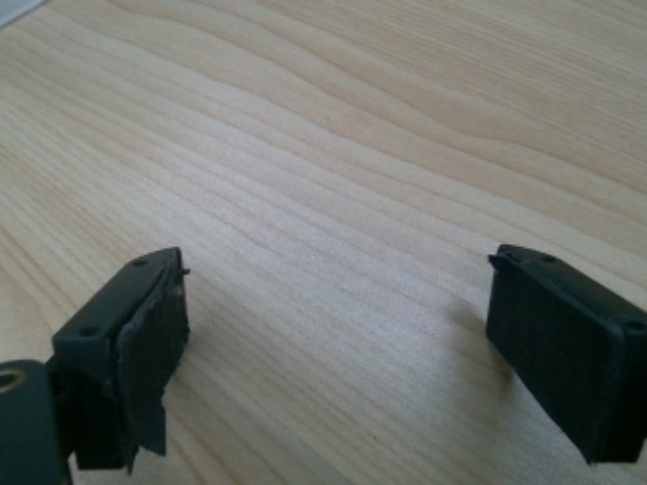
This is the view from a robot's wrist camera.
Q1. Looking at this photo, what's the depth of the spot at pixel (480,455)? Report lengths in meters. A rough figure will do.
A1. 0.10

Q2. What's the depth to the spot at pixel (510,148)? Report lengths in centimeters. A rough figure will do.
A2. 14

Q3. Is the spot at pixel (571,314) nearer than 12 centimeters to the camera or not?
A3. Yes.

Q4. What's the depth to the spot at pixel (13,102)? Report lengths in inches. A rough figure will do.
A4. 6

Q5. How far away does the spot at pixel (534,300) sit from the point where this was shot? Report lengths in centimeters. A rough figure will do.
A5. 8

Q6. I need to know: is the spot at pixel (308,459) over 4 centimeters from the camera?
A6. Yes.

